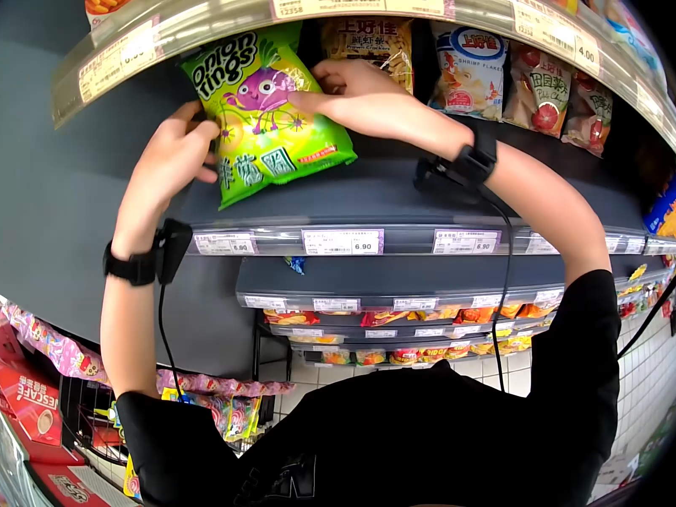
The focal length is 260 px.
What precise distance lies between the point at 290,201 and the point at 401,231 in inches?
5.60

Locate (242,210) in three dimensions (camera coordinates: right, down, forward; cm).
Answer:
(-12.5, -5.7, 32.3)

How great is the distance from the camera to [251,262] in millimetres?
574

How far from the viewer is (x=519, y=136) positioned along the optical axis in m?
0.432

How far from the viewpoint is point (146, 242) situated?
0.181 meters

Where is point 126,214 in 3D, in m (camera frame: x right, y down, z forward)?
(-0.175, -0.033, 0.164)

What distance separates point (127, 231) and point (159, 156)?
0.069 metres

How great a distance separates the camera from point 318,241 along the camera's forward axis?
0.327 meters

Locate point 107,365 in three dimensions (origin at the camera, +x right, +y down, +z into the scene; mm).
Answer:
(-255, 131, 188)

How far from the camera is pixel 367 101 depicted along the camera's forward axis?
18.2 centimetres

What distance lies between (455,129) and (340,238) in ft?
0.625

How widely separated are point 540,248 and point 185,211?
0.540m

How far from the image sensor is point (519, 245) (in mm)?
311

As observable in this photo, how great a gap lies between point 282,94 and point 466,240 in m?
0.273

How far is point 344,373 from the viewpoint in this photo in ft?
4.583

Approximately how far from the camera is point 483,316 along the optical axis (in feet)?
2.303

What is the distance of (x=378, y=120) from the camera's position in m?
0.184
